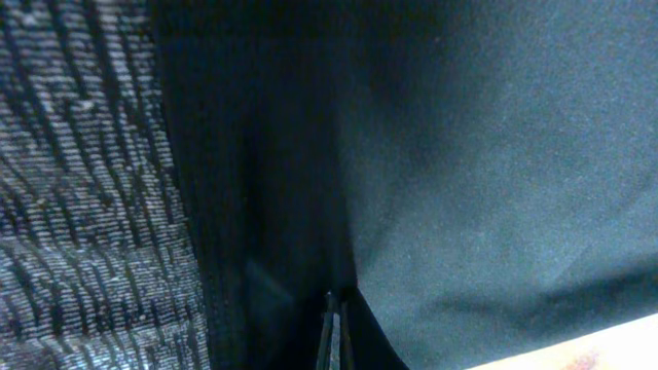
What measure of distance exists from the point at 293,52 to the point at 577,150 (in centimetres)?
8.9

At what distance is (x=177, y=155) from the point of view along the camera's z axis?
0.224 ft

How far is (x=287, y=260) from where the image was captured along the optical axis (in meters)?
0.089

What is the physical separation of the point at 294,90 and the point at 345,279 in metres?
0.056

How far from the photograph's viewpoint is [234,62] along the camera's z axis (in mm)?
64

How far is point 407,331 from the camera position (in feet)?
0.391

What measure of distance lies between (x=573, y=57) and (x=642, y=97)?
0.030 metres

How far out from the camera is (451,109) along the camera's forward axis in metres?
0.081

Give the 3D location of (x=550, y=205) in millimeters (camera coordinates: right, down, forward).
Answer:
(70, 6, 107)

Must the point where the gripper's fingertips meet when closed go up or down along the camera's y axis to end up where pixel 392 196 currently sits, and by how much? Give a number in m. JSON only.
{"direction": "up", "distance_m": 0.031}

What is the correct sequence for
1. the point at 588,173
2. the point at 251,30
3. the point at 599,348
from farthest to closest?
the point at 599,348
the point at 588,173
the point at 251,30

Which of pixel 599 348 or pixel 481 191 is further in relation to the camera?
pixel 599 348

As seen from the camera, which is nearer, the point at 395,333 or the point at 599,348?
the point at 395,333

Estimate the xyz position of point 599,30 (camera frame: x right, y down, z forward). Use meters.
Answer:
(0.065, -0.038, 0.081)

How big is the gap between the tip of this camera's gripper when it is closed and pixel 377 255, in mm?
20

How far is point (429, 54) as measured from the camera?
0.243 feet

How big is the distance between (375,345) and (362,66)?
0.056 metres

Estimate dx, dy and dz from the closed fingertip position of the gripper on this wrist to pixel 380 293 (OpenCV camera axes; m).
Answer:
(0.016, 0.000, 0.010)

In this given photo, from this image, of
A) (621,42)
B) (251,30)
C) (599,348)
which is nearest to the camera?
(251,30)

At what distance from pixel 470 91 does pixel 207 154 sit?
2.47 inches

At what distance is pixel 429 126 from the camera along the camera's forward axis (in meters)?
0.082

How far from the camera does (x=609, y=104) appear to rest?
9.4cm

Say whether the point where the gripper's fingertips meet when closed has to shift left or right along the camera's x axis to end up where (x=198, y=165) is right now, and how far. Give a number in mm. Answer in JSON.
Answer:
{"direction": "left", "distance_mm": 27}

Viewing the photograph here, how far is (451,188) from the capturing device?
3.66 inches

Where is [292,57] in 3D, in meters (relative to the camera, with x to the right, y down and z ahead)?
(-0.008, -0.026, 0.067)

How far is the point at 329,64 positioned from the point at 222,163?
31 millimetres

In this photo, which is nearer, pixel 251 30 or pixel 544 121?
pixel 251 30
